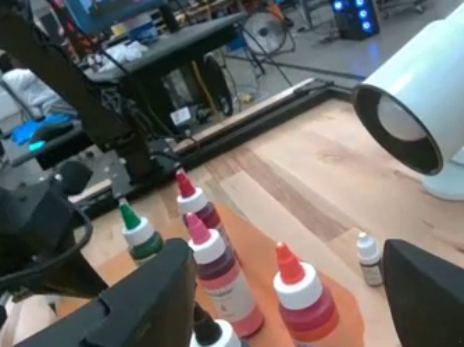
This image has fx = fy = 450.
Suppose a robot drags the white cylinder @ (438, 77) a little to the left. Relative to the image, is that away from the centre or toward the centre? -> Toward the centre
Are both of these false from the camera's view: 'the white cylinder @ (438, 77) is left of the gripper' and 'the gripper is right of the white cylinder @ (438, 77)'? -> Yes
